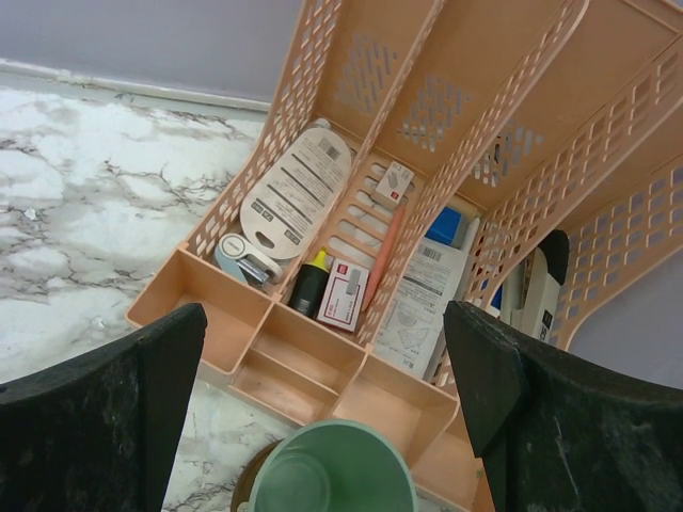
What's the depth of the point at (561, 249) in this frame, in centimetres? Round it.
About 44 cm from the camera.
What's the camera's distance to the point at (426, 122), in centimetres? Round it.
It's about 44 cm away.
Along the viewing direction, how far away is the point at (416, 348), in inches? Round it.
Somewhere near 16 in.
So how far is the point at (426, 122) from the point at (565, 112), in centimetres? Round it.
Roughly 13 cm in a straight line.
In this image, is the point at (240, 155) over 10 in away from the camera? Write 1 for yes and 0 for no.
1
